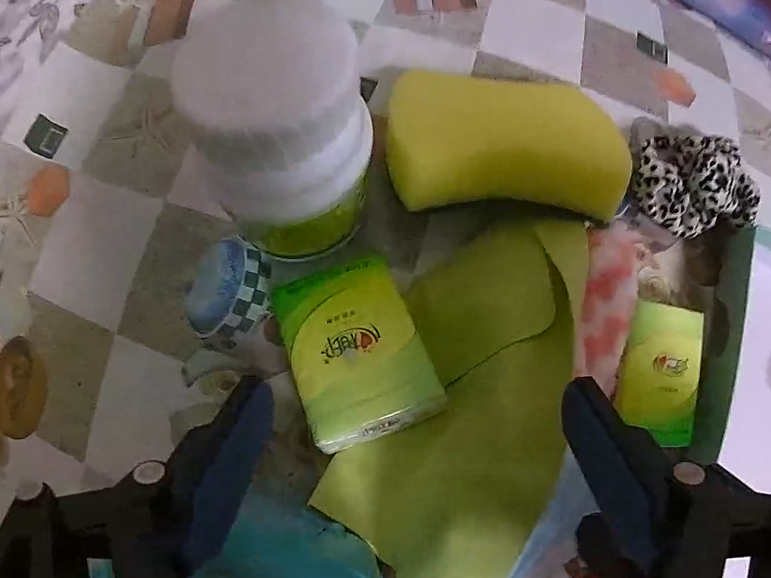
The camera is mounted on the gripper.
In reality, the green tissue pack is 4.6cm wide.
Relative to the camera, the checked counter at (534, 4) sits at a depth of 24.4cm.
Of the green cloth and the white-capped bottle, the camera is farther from the green cloth.
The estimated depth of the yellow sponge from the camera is 16.1cm.
